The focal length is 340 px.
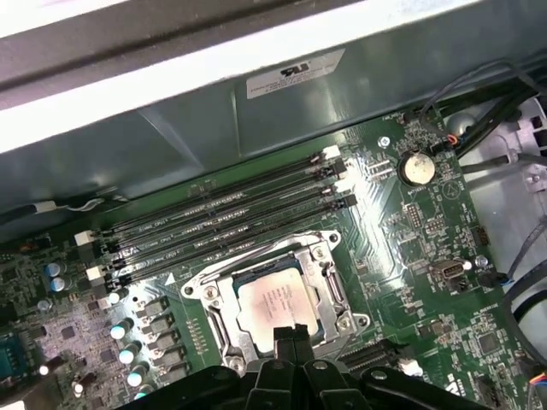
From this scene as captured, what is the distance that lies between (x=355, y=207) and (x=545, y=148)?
0.454 ft

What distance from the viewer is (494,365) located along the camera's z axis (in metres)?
0.219

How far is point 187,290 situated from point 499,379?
20.9 cm

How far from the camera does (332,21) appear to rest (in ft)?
0.207

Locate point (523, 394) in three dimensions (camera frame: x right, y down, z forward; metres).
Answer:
(0.165, 0.122, 0.220)

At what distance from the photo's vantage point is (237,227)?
0.207m

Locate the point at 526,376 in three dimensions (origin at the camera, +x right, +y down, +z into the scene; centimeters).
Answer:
(16.6, 11.0, 21.9)

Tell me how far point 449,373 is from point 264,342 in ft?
0.403

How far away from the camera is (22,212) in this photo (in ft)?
0.496

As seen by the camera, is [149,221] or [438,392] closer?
[438,392]

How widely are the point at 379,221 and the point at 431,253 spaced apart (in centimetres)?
4.0

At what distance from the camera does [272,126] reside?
15.6 centimetres

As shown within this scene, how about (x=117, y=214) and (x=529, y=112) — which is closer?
(x=117, y=214)

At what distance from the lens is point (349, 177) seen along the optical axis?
0.689 ft

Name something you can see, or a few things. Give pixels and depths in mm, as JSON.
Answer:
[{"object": "socket", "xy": [271, 294], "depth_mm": 201}]

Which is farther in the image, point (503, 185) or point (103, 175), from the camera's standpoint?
point (503, 185)

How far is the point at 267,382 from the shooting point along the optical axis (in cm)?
9.6

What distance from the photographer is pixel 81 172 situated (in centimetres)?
13.4
